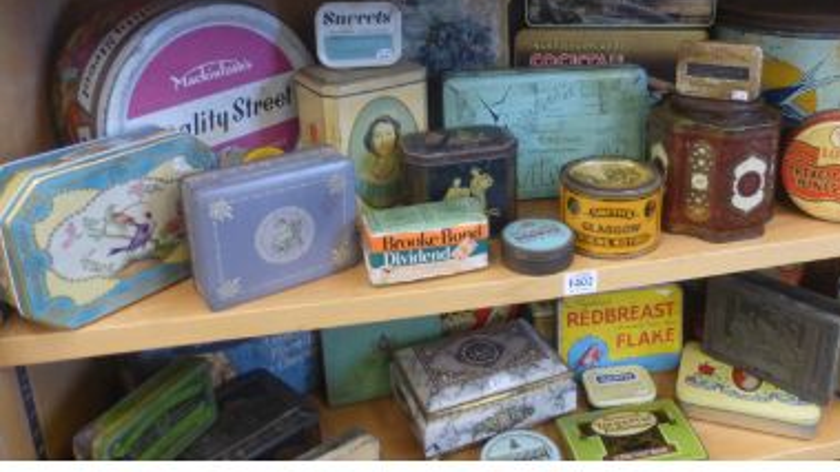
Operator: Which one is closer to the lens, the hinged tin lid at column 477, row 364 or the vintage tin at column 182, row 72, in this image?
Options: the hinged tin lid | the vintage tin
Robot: the vintage tin
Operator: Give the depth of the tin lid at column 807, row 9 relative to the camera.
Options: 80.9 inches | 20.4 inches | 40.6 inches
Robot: 40.6 inches
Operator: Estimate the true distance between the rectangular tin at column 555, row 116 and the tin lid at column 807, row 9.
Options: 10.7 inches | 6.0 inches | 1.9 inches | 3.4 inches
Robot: 10.7 inches
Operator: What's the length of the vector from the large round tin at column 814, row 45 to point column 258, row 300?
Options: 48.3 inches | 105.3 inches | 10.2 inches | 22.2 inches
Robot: 22.2 inches
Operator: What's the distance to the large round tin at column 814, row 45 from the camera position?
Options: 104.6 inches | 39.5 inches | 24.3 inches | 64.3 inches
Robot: 39.5 inches
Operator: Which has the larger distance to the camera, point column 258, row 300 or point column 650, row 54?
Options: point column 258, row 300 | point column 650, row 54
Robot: point column 650, row 54
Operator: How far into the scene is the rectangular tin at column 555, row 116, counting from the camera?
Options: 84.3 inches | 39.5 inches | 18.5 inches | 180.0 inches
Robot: 39.5 inches
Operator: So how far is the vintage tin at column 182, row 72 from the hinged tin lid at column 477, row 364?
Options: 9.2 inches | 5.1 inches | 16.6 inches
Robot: 16.6 inches
